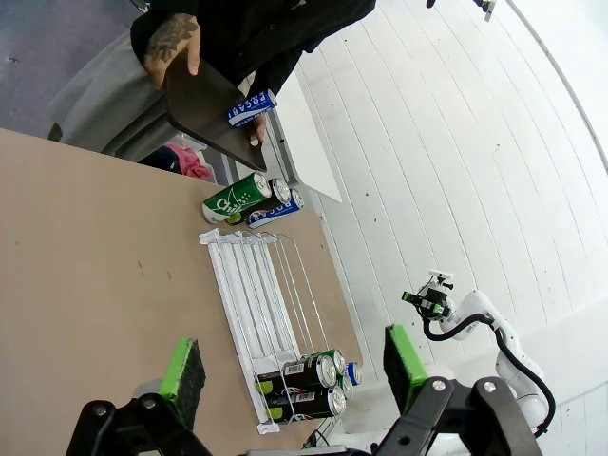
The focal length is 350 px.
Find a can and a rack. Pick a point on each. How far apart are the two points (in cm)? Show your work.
Can: pixel (252, 189), depth: about 58.2 cm
Rack: pixel (254, 268), depth: about 71.5 cm
Gap in the image plane: about 14.9 cm
Depth gap = 71.5 - 58.2 = 13.3 cm
Distance = sqrt(gap in the image plane^2 + depth gap^2) = sqrt(14.9^2 + 13.3^2) = 20.0 cm
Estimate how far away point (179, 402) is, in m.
0.10
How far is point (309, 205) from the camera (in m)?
2.29
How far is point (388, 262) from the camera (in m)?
2.08
